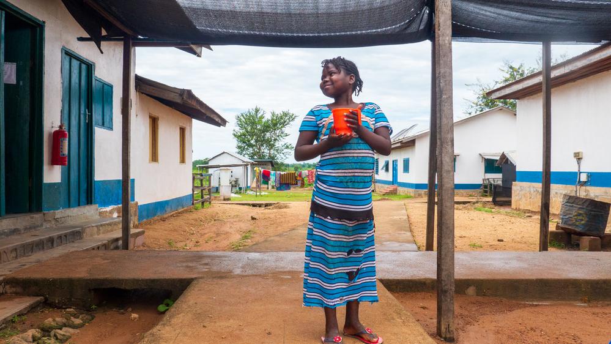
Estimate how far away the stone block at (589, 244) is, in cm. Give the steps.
Opposite edges: (579, 243), (601, 243)
Actual span ≈ 35.4 cm
Span in pixels = 601 - 579 = 22 px
Focal length ≈ 430 px
Distance from the camera = focal length · actual span / span in pixels = 430 · 35.4 / 22 = 691.9 cm
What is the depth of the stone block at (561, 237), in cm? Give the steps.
Opposite edges: (548, 238), (571, 238)
Actual span ≈ 39.7 cm
Span in pixels = 571 - 548 = 23 px
Distance from the camera = focal length · actual span / span in pixels = 430 · 39.7 / 23 = 742.2 cm
